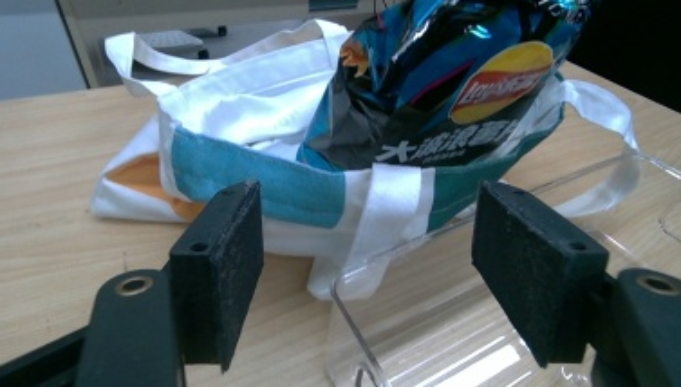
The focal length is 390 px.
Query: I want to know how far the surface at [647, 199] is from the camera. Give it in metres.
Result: Roughly 0.369 m from the viewpoint.
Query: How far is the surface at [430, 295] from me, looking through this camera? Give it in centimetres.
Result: About 26.8 cm from the camera.
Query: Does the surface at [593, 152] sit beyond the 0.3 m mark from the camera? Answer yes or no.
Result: yes
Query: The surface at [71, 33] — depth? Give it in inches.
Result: I'd say 45.5 in.
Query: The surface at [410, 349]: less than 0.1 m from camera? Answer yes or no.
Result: no
